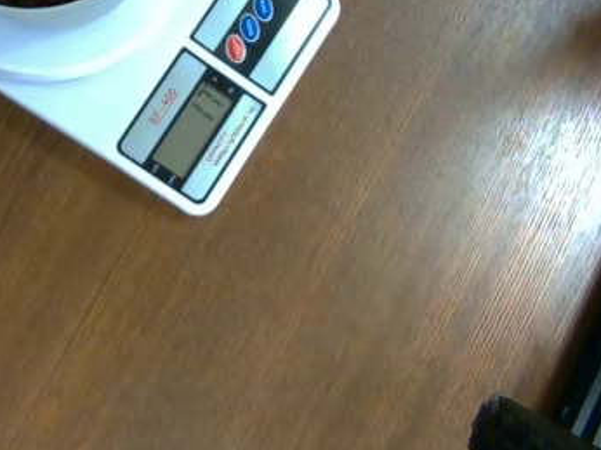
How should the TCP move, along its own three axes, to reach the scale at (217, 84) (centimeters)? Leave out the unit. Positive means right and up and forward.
[0.0, 0.4, 24.1]
